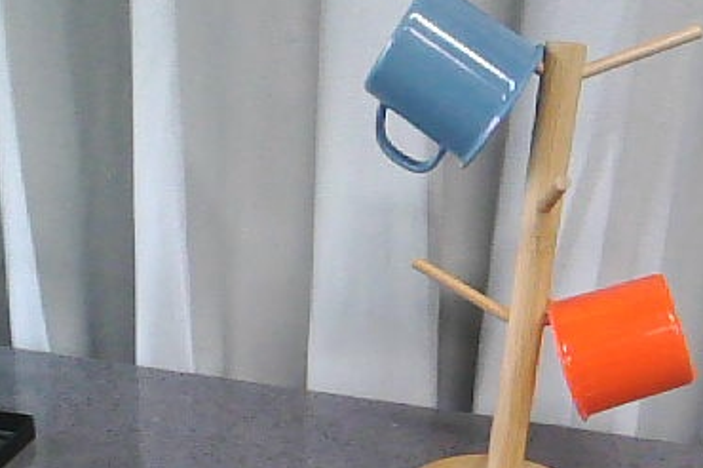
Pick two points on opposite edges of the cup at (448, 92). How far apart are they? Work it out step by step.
Real span ≈ 6.7 cm
Edges: (383, 51), (497, 123)
Apparent span = √((497 - 383)² + (123 - 51)²) = 135 px
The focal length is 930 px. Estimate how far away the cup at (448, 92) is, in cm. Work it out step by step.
Depth = focal length × real span / apparent span = 930 × 6.7 / 135 = 46.2 cm
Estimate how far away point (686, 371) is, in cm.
52.6
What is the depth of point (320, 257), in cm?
70.1
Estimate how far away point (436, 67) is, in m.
0.46
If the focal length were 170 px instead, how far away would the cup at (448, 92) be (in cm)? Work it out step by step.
Depth = focal length × real span / apparent span = 170 × 6.7 / 135 = 8.4 cm
